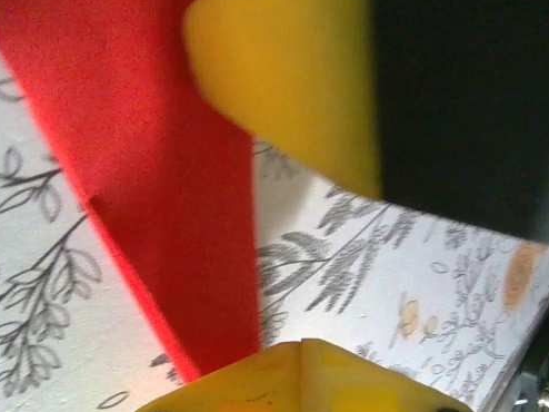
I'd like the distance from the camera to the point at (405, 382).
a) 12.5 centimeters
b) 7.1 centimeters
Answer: b
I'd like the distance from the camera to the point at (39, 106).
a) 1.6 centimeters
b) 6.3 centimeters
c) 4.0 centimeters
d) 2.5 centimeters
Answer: b
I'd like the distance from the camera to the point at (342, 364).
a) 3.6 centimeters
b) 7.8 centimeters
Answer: b
